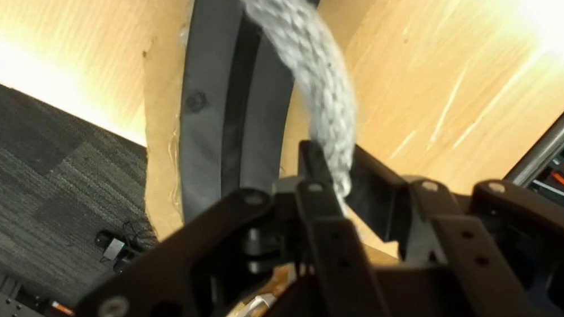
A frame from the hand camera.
From the spot at pixel (330, 226), how far is the spot at pixel (305, 146)? In cm, please.
~6.6cm
From the spot at pixel (319, 252), how far is the spot at pixel (140, 188)? In cm, please.
~130.3cm
From the spot at pixel (178, 191), how far is the spot at pixel (324, 198)? In cm, please.
~18.4cm
I want to know how far the spot at pixel (140, 188) is from the camera. In cm, please.
~130.7cm
Depth of the spot at pixel (67, 257) from the viewer? In cm, please.
~136.6cm
At what distance from the camera does the spot at pixel (330, 226) appear? In cm, please.
~10.0cm
Which sits closer to the camera, the spot at pixel (178, 191) or the spot at pixel (324, 198), in this frame?
The spot at pixel (324, 198)
How far from the camera would you say the spot at pixel (319, 252) is? In cm, please.
~9.1cm
